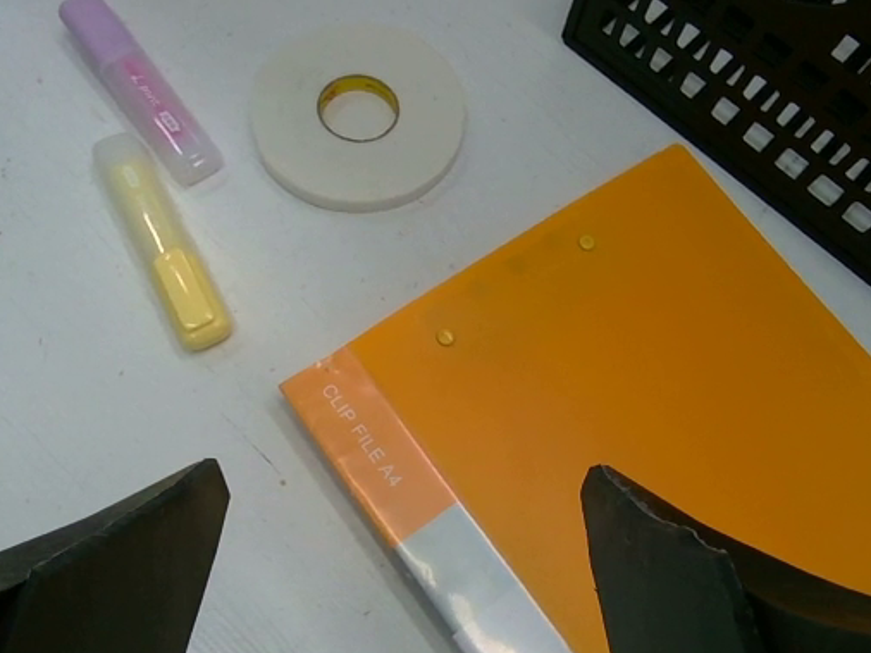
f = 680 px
- The pink highlighter at (114, 55) within 40 centimetres of the fingers' ends?
- yes
- Robot, how far are your fingertips from the yellow highlighter at (126, 167) in cm?
- Roughly 26.0 centimetres.
- In gripper-forward terms, how far away is the tape roll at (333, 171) from the tips in cm?
- 21.8 centimetres from the fingertips.
- how far left-right is the tape roll relative to the hand
Answer in cm.
- I'd say 4.4 centimetres left.
